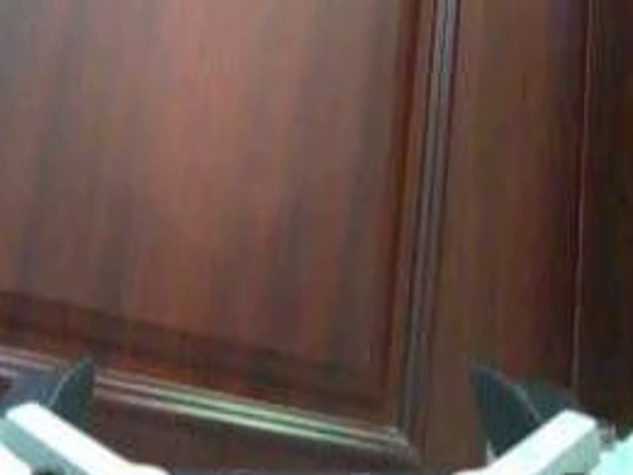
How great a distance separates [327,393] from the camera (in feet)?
1.891

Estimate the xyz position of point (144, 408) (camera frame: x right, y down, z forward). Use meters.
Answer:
(-0.115, 0.085, 0.539)

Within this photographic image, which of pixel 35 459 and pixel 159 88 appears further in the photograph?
pixel 159 88

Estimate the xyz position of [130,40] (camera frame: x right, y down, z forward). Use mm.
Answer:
(-135, -108, 564)

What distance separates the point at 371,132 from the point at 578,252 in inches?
6.84

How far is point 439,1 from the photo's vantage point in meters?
0.630

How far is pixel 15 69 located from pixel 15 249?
0.315 feet

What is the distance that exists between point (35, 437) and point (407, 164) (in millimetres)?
478

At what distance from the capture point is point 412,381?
593mm

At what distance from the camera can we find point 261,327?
0.568 meters

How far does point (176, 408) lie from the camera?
545 mm

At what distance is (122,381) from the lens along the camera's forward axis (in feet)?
1.761

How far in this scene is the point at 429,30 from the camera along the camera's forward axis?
0.625 m

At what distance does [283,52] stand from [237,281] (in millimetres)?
134

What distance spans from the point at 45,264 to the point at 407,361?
0.861ft

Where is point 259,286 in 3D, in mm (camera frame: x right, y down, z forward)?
(-41, 25, 571)

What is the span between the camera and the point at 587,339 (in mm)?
607

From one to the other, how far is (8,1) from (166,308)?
20.0 centimetres

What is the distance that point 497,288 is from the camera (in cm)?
61.7

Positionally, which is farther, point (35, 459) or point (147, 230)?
point (147, 230)
